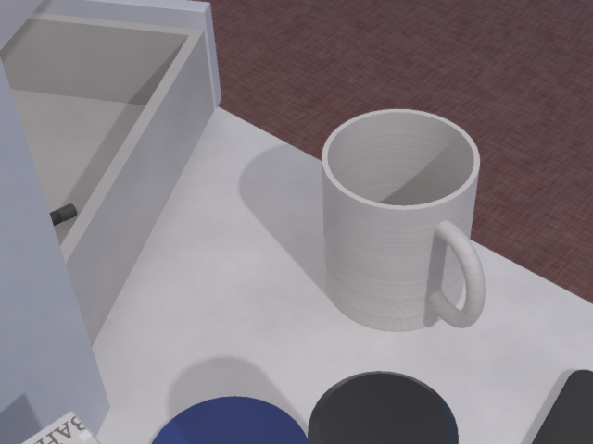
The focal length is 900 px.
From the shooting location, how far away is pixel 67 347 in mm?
422

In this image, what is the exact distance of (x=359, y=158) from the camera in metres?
0.522

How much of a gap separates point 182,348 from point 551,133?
1.615 m

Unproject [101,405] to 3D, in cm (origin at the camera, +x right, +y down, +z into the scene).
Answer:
(-10.3, 9.7, 47.3)

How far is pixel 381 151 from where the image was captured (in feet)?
1.722

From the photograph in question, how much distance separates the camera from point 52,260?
1.293 ft

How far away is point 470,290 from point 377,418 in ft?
0.497

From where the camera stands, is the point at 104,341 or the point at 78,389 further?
the point at 104,341

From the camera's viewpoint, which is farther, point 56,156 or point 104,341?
point 56,156

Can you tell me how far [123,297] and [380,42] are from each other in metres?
1.823

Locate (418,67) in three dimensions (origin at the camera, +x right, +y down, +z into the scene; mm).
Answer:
(295, -374, 2178)

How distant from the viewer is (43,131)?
0.638 m

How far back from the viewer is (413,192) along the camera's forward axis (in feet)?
1.788

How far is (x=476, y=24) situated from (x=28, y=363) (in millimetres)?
2087

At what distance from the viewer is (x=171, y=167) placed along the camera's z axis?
58.4 centimetres

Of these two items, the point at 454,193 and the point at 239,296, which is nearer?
the point at 454,193

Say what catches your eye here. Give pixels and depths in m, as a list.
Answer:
- mug (401, 244): 0.465 m

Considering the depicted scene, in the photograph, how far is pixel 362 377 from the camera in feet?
1.080
